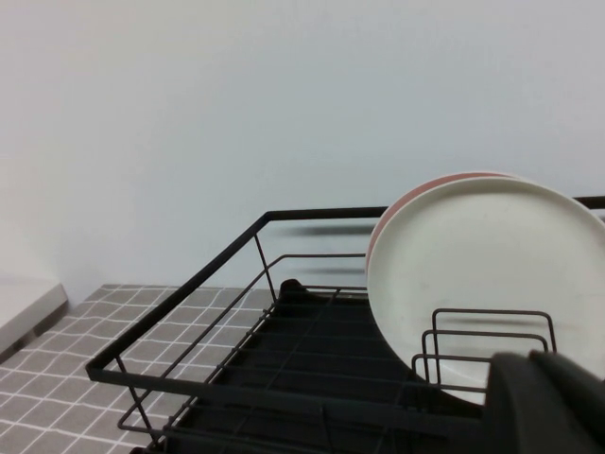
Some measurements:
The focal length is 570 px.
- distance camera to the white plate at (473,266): 430 mm
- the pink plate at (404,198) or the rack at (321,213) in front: the pink plate
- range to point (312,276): 715 mm
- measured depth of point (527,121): 512 mm
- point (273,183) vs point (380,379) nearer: point (380,379)
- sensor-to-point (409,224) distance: 437 mm
